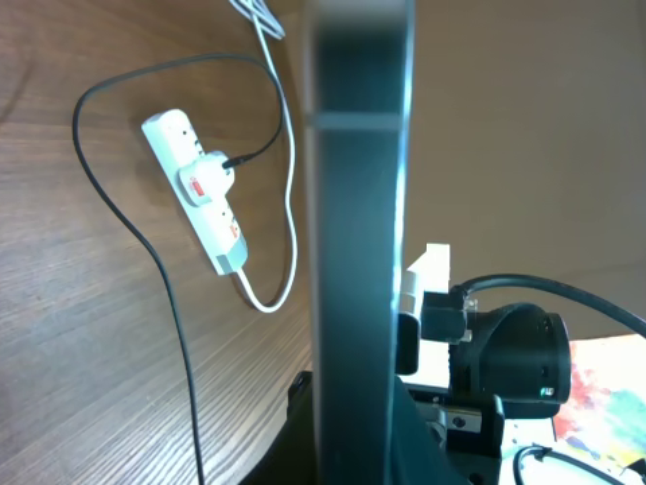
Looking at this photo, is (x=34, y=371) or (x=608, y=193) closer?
(x=34, y=371)

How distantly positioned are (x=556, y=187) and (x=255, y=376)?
2.078 feet

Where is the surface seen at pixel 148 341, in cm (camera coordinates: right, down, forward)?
(-17.1, 9.8, 44.6)

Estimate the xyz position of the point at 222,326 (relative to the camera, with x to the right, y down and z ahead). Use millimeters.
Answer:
(-123, 105, 557)

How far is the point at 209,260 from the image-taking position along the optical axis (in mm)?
557

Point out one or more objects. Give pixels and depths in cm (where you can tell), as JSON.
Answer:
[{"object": "phone", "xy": [361, 202], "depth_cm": 4.9}, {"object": "socket", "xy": [195, 189], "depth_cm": 49.2}, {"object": "black cable", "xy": [170, 291]}]

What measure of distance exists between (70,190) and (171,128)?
0.139 m

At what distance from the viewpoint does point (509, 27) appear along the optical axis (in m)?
0.753

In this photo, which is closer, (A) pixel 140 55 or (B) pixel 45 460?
(B) pixel 45 460

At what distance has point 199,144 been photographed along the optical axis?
542 millimetres

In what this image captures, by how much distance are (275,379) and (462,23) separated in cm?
69.5

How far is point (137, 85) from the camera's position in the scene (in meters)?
0.495

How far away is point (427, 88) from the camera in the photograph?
32.34 inches

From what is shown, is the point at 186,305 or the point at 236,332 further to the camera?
the point at 236,332

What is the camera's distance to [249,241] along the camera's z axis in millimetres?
651

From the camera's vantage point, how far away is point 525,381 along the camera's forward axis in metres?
0.247

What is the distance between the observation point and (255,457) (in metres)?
0.572

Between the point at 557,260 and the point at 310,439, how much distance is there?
88.3 cm
